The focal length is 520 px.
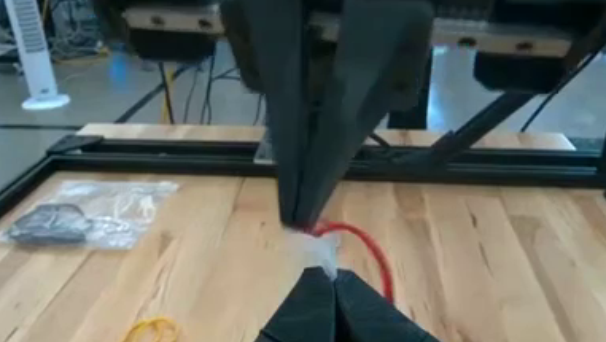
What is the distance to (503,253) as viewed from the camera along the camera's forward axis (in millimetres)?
521

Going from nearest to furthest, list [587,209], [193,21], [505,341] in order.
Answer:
[193,21] < [505,341] < [587,209]

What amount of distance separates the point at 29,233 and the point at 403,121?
70.8 centimetres

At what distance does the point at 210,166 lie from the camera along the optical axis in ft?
2.270

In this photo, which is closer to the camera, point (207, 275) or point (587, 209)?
point (207, 275)

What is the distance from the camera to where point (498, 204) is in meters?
0.610

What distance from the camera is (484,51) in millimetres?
212

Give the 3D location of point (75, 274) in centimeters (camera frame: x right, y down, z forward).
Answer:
(-22.5, 10.2, 49.3)

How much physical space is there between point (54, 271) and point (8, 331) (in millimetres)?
87

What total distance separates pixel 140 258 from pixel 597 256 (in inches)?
18.04

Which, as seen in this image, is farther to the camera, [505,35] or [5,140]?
[5,140]

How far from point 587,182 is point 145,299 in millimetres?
536

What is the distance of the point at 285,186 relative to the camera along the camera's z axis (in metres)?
0.170

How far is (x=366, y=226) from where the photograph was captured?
0.569 metres

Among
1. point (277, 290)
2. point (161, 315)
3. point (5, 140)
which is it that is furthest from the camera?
point (5, 140)

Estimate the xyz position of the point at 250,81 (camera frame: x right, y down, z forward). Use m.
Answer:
(-0.021, -0.035, 0.208)

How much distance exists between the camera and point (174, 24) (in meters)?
0.214

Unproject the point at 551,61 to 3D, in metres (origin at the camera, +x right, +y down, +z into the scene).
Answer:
(0.094, -0.041, 0.203)

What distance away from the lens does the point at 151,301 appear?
1.499 feet

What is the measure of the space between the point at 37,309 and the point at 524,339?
1.373ft

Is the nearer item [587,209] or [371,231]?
[371,231]

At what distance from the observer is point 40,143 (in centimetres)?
292.1

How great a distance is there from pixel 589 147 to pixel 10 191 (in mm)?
769
